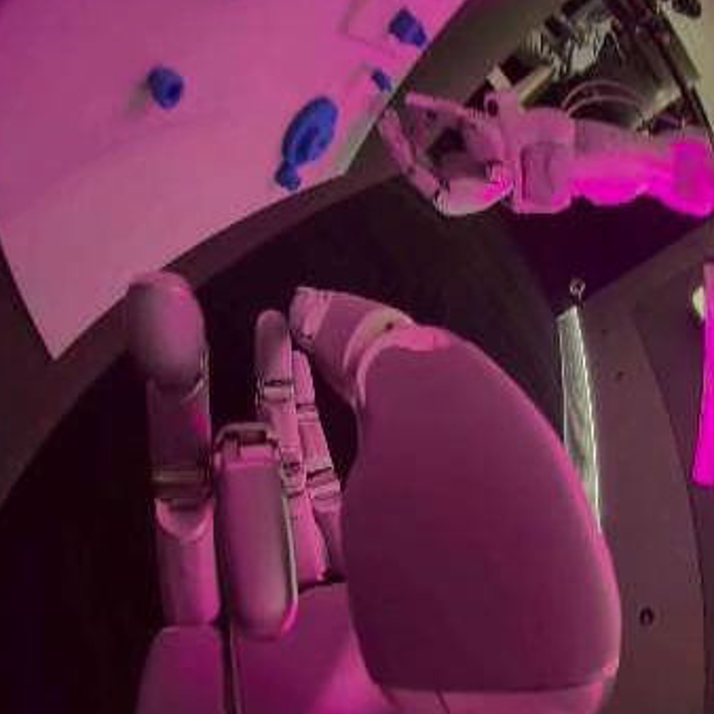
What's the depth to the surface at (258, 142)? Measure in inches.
7.9
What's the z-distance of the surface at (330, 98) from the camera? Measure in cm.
22.7
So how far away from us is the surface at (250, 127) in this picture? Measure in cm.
18.1
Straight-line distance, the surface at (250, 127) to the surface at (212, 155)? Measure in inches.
1.3
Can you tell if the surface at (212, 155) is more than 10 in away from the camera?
no
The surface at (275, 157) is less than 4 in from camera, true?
no
